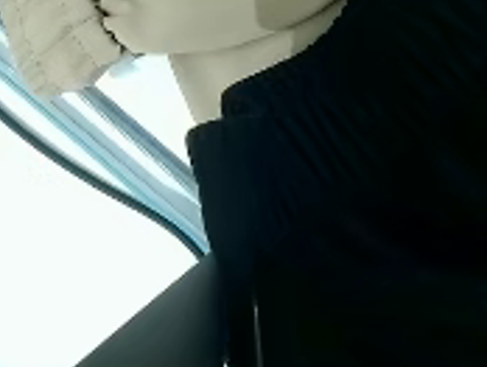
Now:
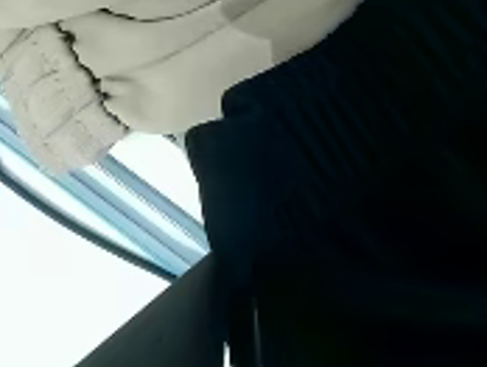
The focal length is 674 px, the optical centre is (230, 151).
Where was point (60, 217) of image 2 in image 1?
[47, 149]
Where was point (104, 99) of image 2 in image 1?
[104, 16]
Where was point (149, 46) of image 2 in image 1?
out of view
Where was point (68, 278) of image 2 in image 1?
[48, 212]
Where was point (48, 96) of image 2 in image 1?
[46, 12]
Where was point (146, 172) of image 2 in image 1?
[136, 104]
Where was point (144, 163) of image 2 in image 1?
[134, 95]
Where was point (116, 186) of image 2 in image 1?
[104, 117]
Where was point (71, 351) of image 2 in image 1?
[45, 288]
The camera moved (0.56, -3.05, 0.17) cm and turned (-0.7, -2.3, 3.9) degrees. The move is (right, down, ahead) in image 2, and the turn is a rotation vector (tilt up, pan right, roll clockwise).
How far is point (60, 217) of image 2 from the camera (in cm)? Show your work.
Same point in image 1: (47, 149)
Lens distortion: small
With the camera's turn undone = (47, 149) rotated by (0.7, 2.3, -3.9) degrees = (76, 152)
Disparity in y = 152 - 217 = -65 px
Pixels from centre = 152 - 151 = 1 px
Depth = (focal length * move down - pixels from centre * move ahead) / disparity = (674 * (-3.05) - 1 * 0.17) / (-65) = (-2055.7 - 0.17) / (-65) = -2055.87 / (-65) = 31.6 cm
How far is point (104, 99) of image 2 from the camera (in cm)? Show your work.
Same point in image 1: (104, 16)
Lens distortion: small
With the camera's turn undone = (104, 16) rotated by (0.7, 2.3, -3.9) degrees = (122, 16)
Disparity in y = 16 - 99 = -83 px
Pixels from centre = 16 - 151 = -135 px
Depth = (focal length * move down - pixels from centre * move ahead) / disparity = (674 * (-3.05) - (-135) * 0.17) / (-83) = (-2055.7 - (-22.95)) / (-83) = -2032.75 / (-83) = 24.5 cm
